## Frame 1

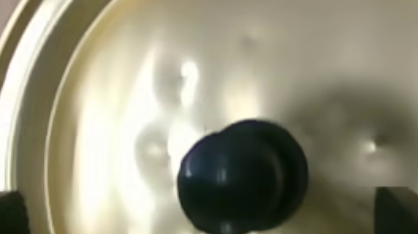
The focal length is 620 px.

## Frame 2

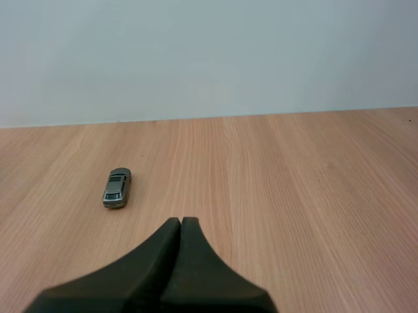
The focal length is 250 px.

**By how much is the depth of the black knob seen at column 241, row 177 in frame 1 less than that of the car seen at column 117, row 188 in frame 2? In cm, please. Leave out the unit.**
16.9

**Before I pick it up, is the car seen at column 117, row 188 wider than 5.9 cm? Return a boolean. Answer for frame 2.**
False

